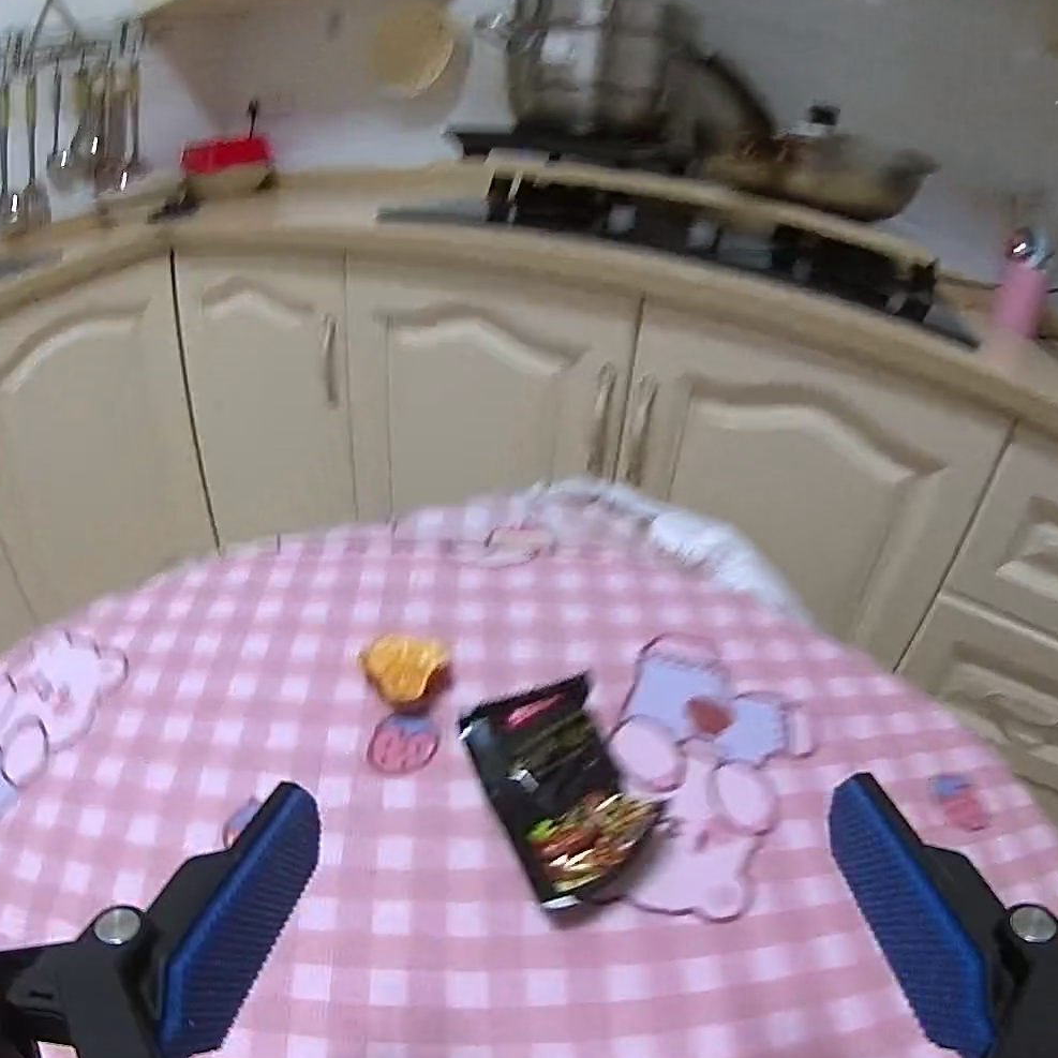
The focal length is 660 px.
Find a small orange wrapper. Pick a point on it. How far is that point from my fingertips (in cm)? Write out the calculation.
Where the fingertips would meet: pixel (570, 775), depth ~ 13.1 cm
Small orange wrapper: pixel (406, 665), depth ~ 26.3 cm
Forward = object depth - fingertip depth = 26.3 - 13.1 = 13.2 cm
Right of the fingertips ~ -6.7 cm
Down from the fingertips ~ -1.0 cm
Total distance = sqrt(forward**2 + right**2 + down**2) = sqrt(13.2**2 + (-6.7)**2 + (-1.0)**2) = 14.8 cm
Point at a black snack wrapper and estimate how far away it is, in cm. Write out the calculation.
Position in the image: (562, 799)
Edges: (500, 824), (618, 766)
Span in the image = sqrt((618 - 500)**2 + (824 - 766)**2) = 131 px
Real span ~ 4.6 cm
Distance from the camera = focal length * real span / span in the image = 660 * 4.6 / 131 = 23.2 cm
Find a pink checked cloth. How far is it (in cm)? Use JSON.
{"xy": [460, 1024], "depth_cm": 16.5}
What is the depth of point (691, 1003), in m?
0.176
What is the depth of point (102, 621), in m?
0.269
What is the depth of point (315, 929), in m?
0.181
